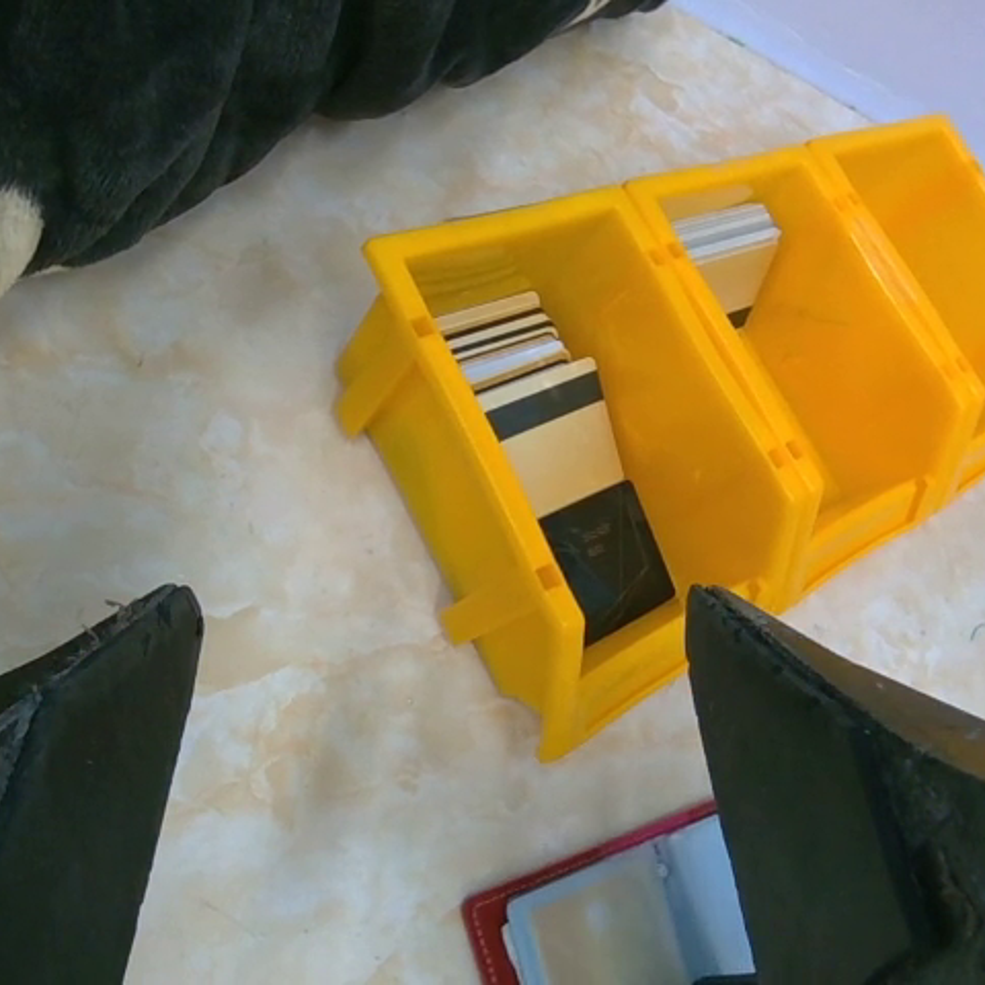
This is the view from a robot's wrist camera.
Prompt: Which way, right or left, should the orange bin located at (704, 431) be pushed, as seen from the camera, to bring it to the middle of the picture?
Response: Left.

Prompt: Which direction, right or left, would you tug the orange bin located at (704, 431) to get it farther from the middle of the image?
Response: Right.

